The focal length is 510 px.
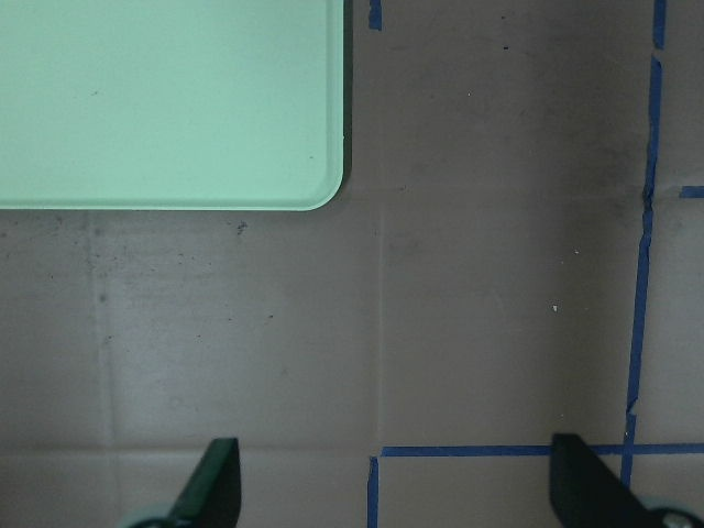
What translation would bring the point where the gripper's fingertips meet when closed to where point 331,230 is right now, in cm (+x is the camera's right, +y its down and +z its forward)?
(-3.1, -8.8, 28.0)

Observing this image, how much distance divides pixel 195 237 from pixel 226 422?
0.560 feet

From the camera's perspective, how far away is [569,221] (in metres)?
0.442

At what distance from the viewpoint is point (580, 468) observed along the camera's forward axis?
12.6 cm

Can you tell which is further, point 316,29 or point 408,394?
point 408,394

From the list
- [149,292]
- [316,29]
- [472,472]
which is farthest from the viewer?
[472,472]

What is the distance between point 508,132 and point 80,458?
48.0cm

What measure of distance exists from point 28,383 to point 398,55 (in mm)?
433

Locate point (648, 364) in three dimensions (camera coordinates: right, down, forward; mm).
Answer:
(267, 90, 461)

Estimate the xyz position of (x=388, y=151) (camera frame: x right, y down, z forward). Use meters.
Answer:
(0.030, -0.097, 0.432)

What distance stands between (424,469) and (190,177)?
33.5cm

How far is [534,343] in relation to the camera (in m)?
0.458

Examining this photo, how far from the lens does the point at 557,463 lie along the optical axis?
0.140 metres

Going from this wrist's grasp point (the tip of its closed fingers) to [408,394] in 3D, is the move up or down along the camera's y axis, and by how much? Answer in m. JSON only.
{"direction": "down", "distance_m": 0.059}

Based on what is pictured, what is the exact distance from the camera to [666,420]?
46.9cm

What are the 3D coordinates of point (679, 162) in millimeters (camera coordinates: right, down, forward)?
(279, -89, 436)

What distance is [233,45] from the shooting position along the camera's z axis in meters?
0.417

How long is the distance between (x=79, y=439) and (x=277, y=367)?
19.4 centimetres

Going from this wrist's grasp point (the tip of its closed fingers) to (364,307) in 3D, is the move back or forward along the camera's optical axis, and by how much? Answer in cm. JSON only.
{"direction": "forward", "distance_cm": 29.0}

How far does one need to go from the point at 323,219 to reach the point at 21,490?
37.8 centimetres

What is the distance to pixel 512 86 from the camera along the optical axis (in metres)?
0.425

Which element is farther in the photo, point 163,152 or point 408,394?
point 408,394

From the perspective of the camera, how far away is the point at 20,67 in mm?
415

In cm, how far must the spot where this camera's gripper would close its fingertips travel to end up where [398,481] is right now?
34.7

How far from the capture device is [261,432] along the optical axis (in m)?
0.466

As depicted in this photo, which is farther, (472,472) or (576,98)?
(472,472)

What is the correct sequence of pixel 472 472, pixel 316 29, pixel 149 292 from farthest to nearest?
pixel 472 472
pixel 149 292
pixel 316 29
